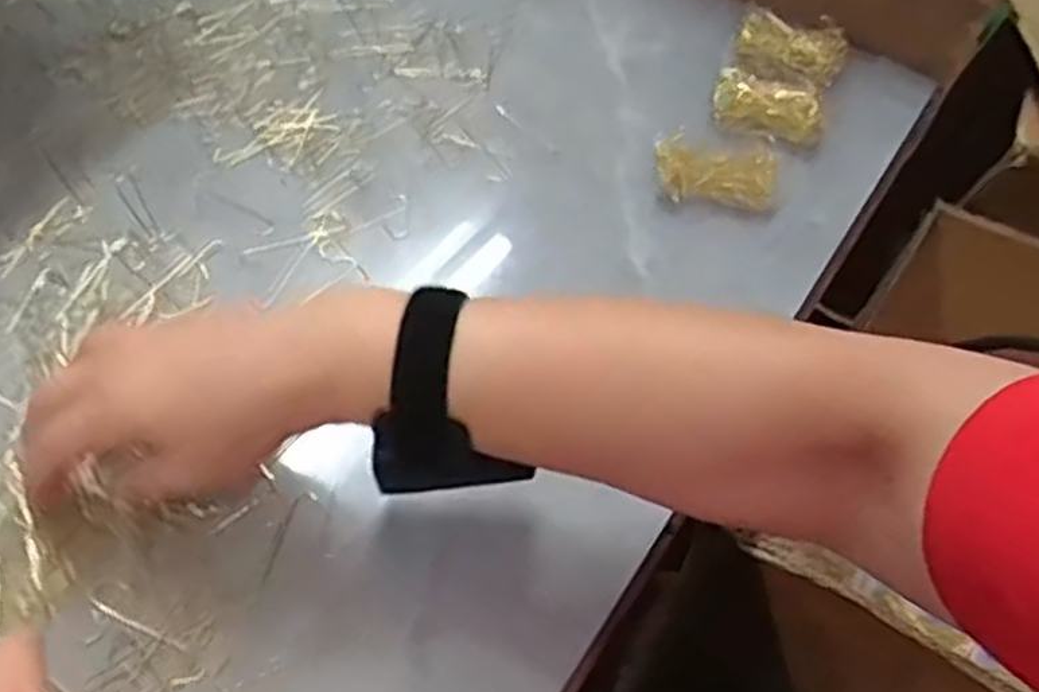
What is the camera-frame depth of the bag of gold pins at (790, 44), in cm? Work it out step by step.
Opposite edges: (734, 38), (844, 62)
True size across the line of sight: about 7.3 cm
Size in pixels = sqrt((844 - 734)^2 + (62 - 38)^2) = 113 px
Focal length: about 970 px
Distance = focal length * true size / size in pixels = 970 * 7.3 / 113 = 62.7 cm
